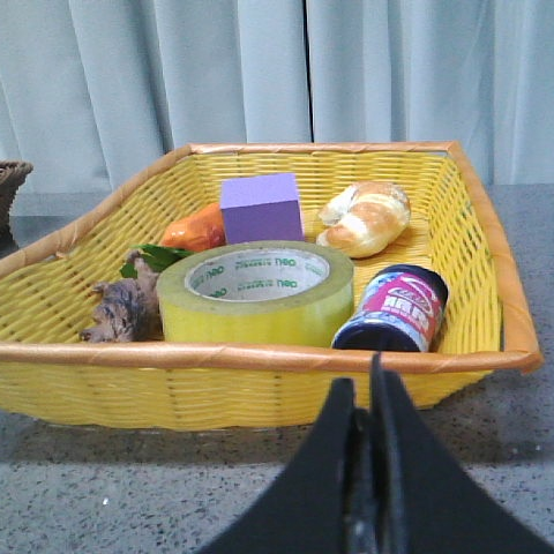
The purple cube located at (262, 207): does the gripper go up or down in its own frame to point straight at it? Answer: down
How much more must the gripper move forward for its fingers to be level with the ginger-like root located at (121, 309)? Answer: 20 centimeters
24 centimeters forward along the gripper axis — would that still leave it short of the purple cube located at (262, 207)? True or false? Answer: true
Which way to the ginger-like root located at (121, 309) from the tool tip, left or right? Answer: left
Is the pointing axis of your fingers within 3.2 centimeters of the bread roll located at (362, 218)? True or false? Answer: false
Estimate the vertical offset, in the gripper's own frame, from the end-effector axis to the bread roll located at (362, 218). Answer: down: 6 centimeters
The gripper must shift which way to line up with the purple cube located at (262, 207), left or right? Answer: left
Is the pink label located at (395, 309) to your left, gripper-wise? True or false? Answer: false
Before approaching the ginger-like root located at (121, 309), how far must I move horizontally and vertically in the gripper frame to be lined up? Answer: left: 14 centimeters, down: 7 centimeters
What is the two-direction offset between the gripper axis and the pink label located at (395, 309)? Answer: right: 2 centimeters, down: 5 centimeters
